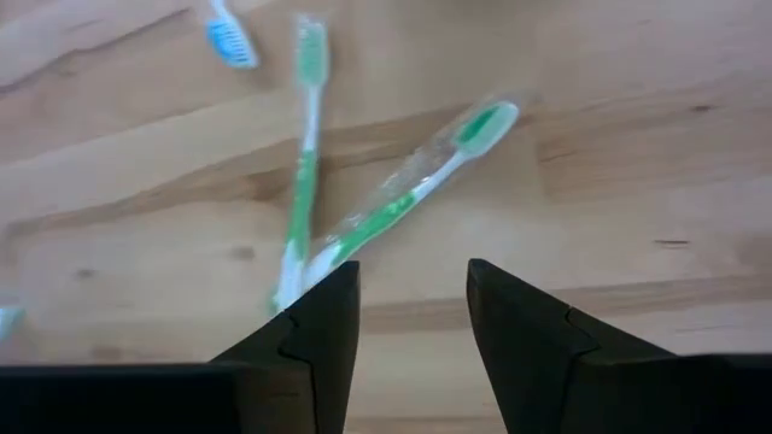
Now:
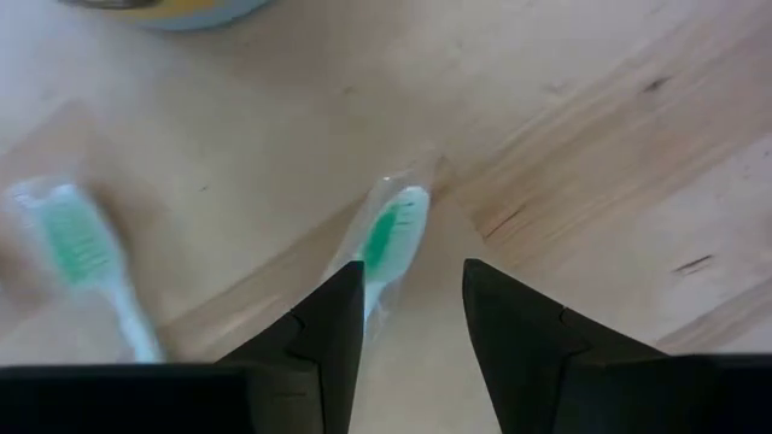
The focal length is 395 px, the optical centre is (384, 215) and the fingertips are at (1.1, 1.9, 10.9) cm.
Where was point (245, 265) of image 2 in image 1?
[388, 114]
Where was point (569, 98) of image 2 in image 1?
[639, 94]
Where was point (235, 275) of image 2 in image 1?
[380, 117]
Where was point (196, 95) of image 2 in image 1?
out of view
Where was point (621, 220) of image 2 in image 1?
[636, 189]
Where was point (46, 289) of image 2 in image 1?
[284, 77]
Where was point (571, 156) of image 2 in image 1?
[622, 132]
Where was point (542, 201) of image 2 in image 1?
[588, 154]
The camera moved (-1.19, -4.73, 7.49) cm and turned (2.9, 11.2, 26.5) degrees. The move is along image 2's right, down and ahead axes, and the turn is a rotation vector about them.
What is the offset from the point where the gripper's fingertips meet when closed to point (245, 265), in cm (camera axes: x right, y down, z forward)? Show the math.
Same point in image 1: (388, 114)
Lens distortion: small
Corrected for the turn = (388, 114) rotated by (-2.9, -11.2, -26.5) degrees = (271, 159)
Shift in y = 159 - 265 = -106 px
Pixels from centre = 159 - 215 = -56 px
Depth = (focal length * move down - pixels from centre * move ahead) / shift = (395 * (-4.73) - (-56) * 7.49) / (-106) = (-1868.35 - (-419.44)) / (-106) = -1448.91 / (-106) = 13.7 cm
Right of the camera = (x - centre x) * depth / focal length = (245 - 384) * 13.7 / 395 = -4.8 cm
Down from the camera = (y - centre y) * depth / focal length = (265 - 215) * 13.7 / 395 = 1.7 cm
Offset = (right, down, depth) - fingertips = (-4.8, 1.7, 13.7) - (1.1, 1.9, 10.9) = (-5.9, -0.2, 2.8) cm
If I closed now, would that point be between the fingertips? no
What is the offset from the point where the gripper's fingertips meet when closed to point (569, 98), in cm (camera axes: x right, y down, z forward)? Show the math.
Same point in image 1: (639, 94)
Lens distortion: small
Corrected for the turn = (639, 94) rotated by (-2.9, -11.2, -26.5) degrees = (474, 50)
Shift in x = 474 - 569 = -95 px
Pixels from centre = 474 - 384 = 90 px
Depth = (focal length * move right - pixels from centre * move ahead) / shift = (395 * (-1.19) - 90 * 7.49) / (-95) = (-470.05 - 674.1) / (-95) = -1144.15 / (-95) = 12.0 cm
Right of the camera = (x - centre x) * depth / focal length = (569 - 384) * 12.0 / 395 = 5.6 cm
Down from the camera = (y - centre y) * depth / focal length = (98 - 215) * 12.0 / 395 = -3.6 cm
Offset = (right, down, depth) - fingertips = (5.6, -3.6, 12.0) - (1.1, 1.9, 10.9) = (4.5, -5.5, 1.1) cm
If I closed now, would that point be between the fingertips? no
